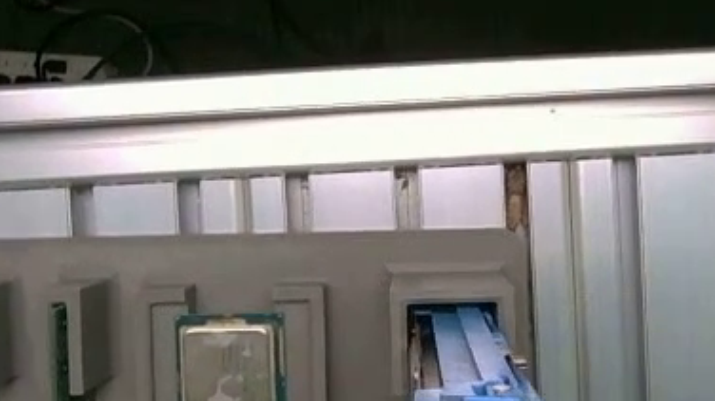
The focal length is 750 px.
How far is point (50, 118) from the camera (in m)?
0.274
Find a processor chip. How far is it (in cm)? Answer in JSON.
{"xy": [231, 379], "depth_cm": 25.6}
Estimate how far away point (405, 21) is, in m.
1.100
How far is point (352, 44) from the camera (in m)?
1.100
